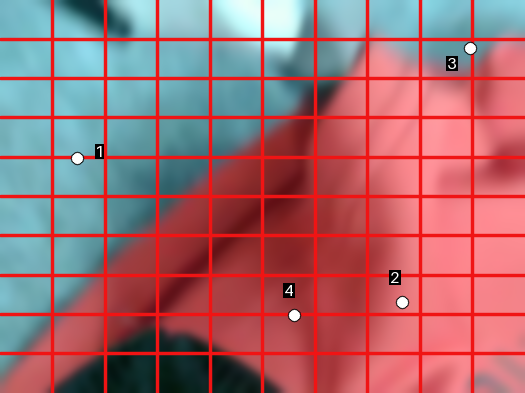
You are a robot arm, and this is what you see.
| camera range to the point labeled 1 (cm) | 20.3 |
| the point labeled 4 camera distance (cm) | 15.6 |
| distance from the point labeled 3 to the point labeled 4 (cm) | 14.8 |
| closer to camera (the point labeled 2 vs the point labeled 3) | point labeled 2 |
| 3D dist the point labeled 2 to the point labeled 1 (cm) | 11.7 |
